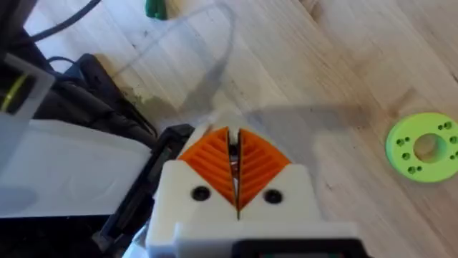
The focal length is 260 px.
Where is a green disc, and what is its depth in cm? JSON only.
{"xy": [430, 170], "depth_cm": 32.6}
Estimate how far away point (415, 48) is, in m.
0.34
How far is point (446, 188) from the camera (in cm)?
34.3
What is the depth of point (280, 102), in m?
0.37
